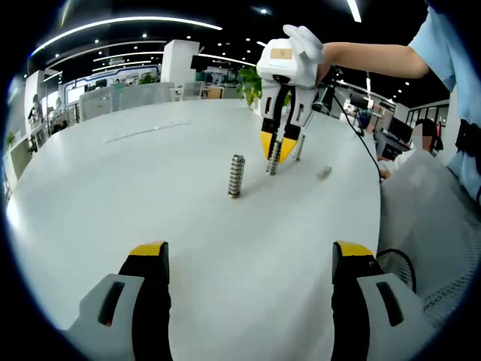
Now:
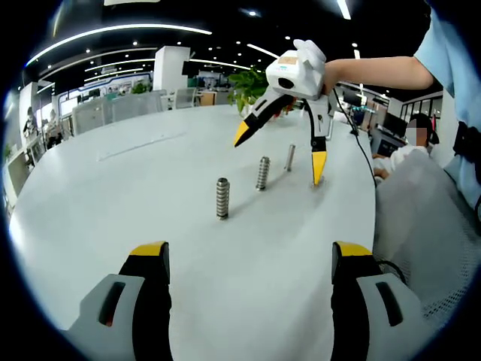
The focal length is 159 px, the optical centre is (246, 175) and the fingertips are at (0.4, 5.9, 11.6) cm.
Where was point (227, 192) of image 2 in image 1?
[241, 169]
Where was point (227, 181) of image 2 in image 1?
[243, 157]
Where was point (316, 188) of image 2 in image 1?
[323, 178]
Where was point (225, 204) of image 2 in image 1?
[238, 182]
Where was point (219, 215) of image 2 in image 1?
[230, 193]
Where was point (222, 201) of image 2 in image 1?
[236, 177]
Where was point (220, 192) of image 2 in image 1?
[235, 167]
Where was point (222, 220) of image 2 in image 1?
[234, 199]
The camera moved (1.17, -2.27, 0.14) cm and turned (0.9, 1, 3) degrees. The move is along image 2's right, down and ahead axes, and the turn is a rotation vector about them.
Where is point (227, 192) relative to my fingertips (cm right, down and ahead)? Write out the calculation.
Match in image 1: (241, 169)
Lens distortion: small
Without the rotation = (241, 169) rotated by (-0.9, -1, -3) degrees = (238, 172)
Parallax in y = 172 - 192 = -20 px
Pixels from centre = 172 - 175 = -3 px
Depth = (focal length * move down - pixels from centre * move ahead) / parallax = (159 * (-2.27) - (-3) * 0.14) / (-20) = (-360.93 - (-0.42)) / (-20) = -360.51 / (-20) = 18.0 cm
Right of the camera ≈ -2.3 cm
Down from the camera ≈ 2.0 cm
From the fingertips = (right, down, depth) - fingertips = (-2.3, 2.0, 18.0) - (0.4, 5.9, 11.6) = (-2.7, -3.9, 6.4) cm
Is that point where the fingertips would close? no
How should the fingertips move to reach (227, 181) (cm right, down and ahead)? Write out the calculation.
Match in image 1: (243, 157)
Lens distortion: small
Without the rotation = (243, 157) rotated by (-0.9, -1, -3) degrees = (239, 160)
Parallax in y = 160 - 181 = -21 px
Pixels from centre = 160 - 175 = -15 px
Depth = (focal length * move down - pixels from centre * move ahead) / parallax = (159 * (-2.27) - (-15) * 0.14) / (-21) = (-360.93 - (-2.1)) / (-21) = -358.83 / (-21) = 17.1 cm
Right of the camera = (x - centre x) * depth / focal length = (227 - 246) * 17.1 / 159 = -2.0 cm
Down from the camera = (y - centre y) * depth / focal length = (181 - 175) * 17.1 / 159 = 0.6 cm
From the fingertips = (right, down, depth) - fingertips = (-2.0, 0.6, 17.1) - (0.4, 5.9, 11.6) = (-2.4, -5.3, 5.5) cm
Is that point where the fingertips would close? no
